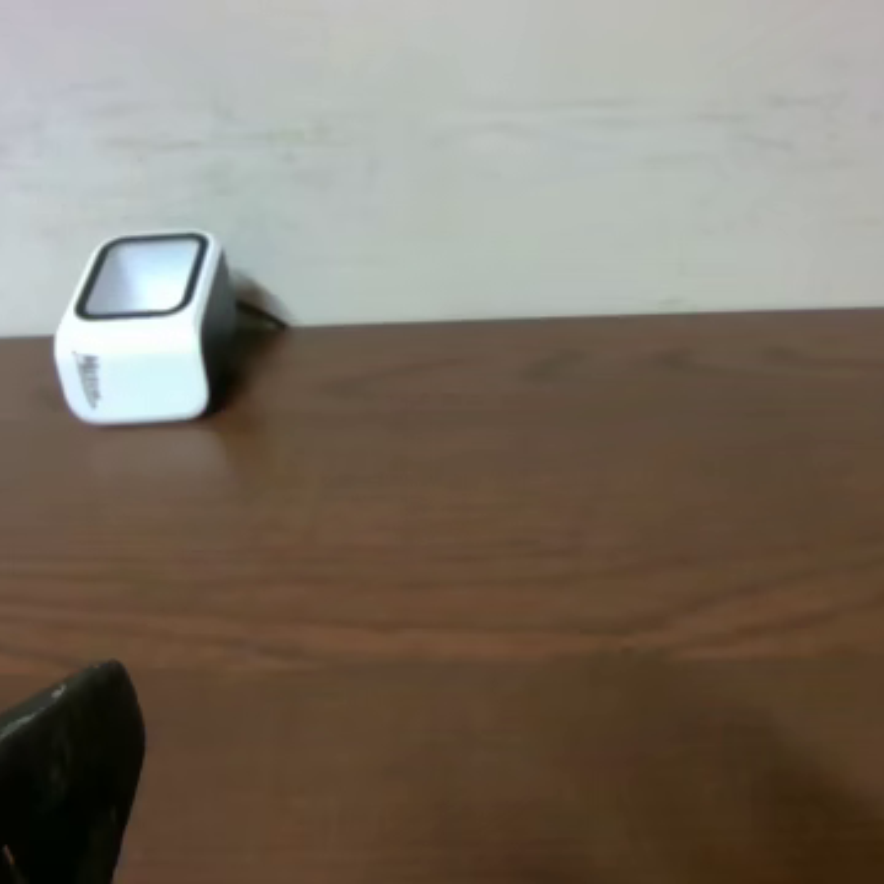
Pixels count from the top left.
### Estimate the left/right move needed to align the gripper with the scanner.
It comes to 0.232 meters to the left.

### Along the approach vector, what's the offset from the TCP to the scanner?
About 0.377 meters along the axis.

